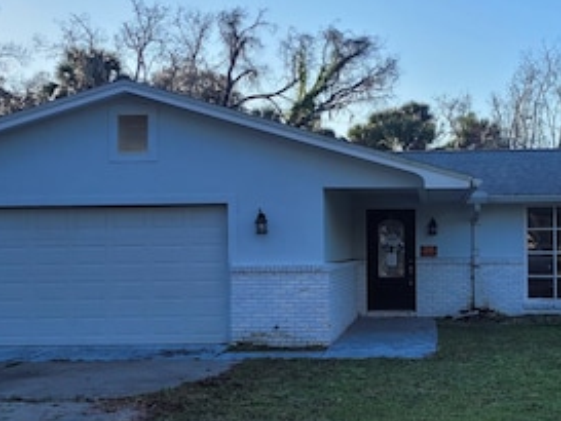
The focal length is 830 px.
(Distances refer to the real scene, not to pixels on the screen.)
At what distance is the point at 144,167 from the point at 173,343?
8.60ft

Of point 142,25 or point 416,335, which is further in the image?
point 142,25

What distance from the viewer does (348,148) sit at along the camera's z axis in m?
11.7

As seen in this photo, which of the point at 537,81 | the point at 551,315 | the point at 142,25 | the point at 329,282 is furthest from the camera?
the point at 142,25

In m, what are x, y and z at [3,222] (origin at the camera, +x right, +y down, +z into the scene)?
(-4.07, 0.19, 12.97)

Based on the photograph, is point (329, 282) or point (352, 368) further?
point (329, 282)

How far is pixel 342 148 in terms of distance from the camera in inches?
463

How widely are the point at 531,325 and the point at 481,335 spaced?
1.80 meters

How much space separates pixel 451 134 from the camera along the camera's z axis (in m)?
37.1

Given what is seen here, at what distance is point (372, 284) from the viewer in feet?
54.8

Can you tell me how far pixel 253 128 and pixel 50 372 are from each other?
13.9ft

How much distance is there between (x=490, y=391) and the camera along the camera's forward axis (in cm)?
814

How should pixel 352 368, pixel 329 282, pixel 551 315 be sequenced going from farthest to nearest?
pixel 551 315, pixel 329 282, pixel 352 368

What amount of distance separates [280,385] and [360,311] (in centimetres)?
757

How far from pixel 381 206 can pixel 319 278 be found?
4.74m

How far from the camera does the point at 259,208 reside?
12110 mm

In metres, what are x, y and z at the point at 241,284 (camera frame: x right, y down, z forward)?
(-0.54, 1.07, 12.11)

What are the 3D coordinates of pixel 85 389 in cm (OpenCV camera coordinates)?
(-207, 193, 925)

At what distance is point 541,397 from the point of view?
771 cm

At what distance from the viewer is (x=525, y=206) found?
15.3 meters

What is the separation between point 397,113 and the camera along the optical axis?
38.0 m

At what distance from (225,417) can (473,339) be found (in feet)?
19.4
